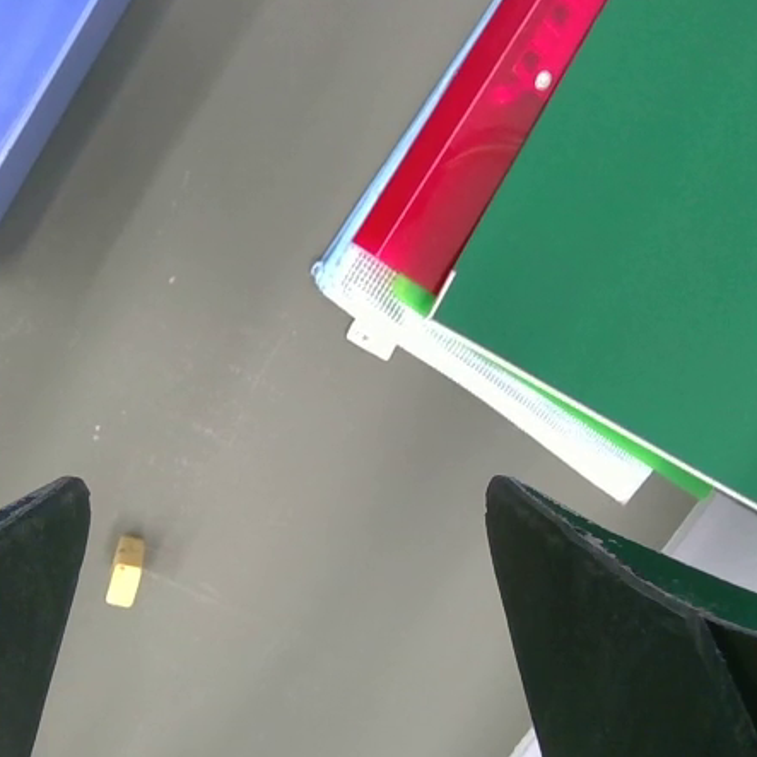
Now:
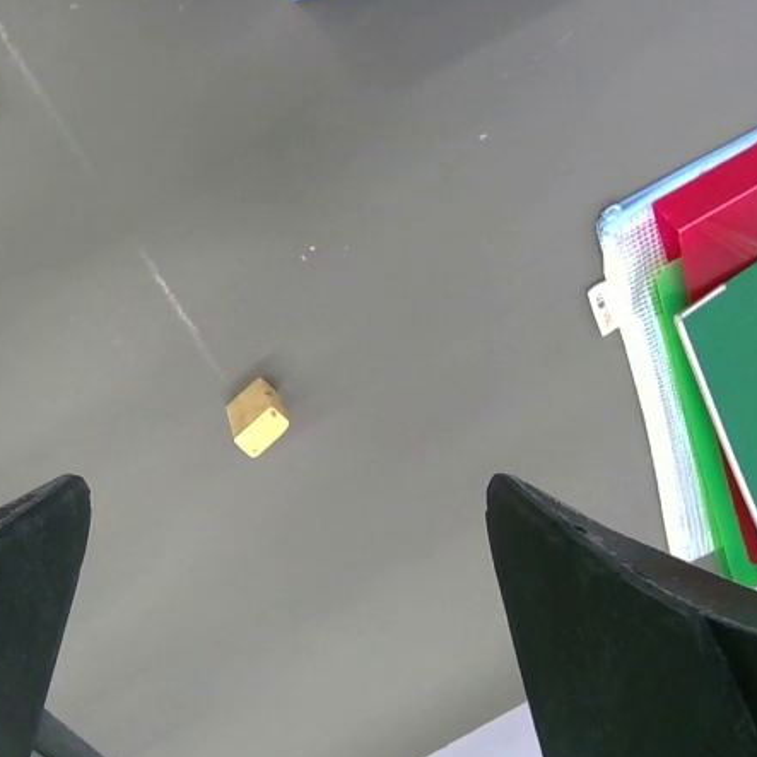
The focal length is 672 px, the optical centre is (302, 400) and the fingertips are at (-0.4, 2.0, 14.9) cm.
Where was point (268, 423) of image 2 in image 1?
[123, 576]
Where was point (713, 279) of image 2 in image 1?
[442, 271]
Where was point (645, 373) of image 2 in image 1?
[450, 364]
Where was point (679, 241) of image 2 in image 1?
[387, 260]
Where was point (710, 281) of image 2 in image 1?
[440, 274]
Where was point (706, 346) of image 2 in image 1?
[474, 324]
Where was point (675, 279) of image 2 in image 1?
[411, 287]
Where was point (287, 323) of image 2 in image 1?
[116, 488]
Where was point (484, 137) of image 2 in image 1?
[173, 280]
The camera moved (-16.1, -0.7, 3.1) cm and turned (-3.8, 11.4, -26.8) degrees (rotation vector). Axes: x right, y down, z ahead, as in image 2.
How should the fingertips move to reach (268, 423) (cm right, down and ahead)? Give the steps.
Same point in image 1: (123, 576)
Lens distortion: small
With the camera's turn undone = (123, 576) rotated by (3.8, -11.4, 26.8) degrees = (-79, 405)
Parallax in x = -79 - 268 = -347 px
Pixels from centre = -79 - 302 = -381 px
Depth = (focal length × move right - pixels from centre × move ahead) / parallax = (672 × (-16.1) - (-381) × 3.1) / (-347) = (-10819.2 - (-1181.1)) / (-347) = -9638.1 / (-347) = 27.8 cm
Right of the camera = (x - centre x) × depth / focal length = (268 - 302) × 27.8 / 672 = -1.4 cm
Down from the camera = (y - centre y) × depth / focal length = (423 - 400) × 27.8 / 672 = 1.0 cm
From the fingertips = (right, down, depth) - fingertips = (-1.4, 1.0, 27.8) - (-0.4, 2.0, 14.9) = (-1.0, -1.0, 12.9) cm
Between the fingers? no
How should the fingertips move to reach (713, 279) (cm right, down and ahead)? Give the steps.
Same point in image 1: (442, 271)
Lens distortion: small
With the camera's turn undone = (442, 271) rotated by (3.8, -11.4, 26.8) degrees = (364, 276)
Parallax in x = 364 - 713 = -349 px
Pixels from centre = 364 - 302 = 62 px
Depth = (focal length × move right - pixels from centre × move ahead) / parallax = (672 × (-16.1) - 62 × 3.1) / (-349) = (-10819.2 - 192.2) / (-349) = -11011.4 / (-349) = 31.6 cm
Right of the camera ≈ 19.6 cm
Down from the camera ≈ -5.7 cm
From the fingertips = (right, down, depth) - fingertips = (19.6, -5.7, 31.6) - (-0.4, 2.0, 14.9) = (20.0, -7.7, 16.7) cm
Between the fingers? no
